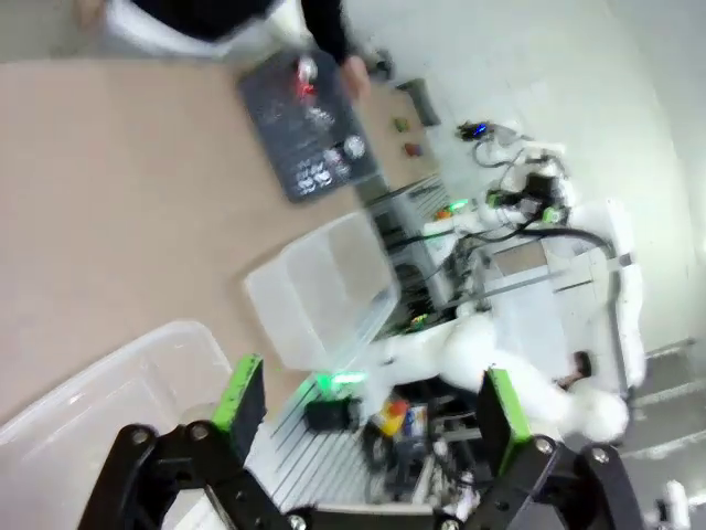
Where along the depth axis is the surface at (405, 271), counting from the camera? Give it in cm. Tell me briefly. I'd estimate 207 cm.
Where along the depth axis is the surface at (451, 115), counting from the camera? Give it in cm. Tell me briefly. I'd estimate 308 cm.
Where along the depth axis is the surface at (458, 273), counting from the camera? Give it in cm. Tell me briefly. I'd estimate 213 cm.
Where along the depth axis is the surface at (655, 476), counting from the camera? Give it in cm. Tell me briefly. I'd estimate 178 cm.
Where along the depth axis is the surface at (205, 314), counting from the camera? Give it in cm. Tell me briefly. I'd estimate 53 cm.
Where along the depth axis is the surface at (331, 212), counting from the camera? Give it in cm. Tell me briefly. I'd estimate 91 cm.
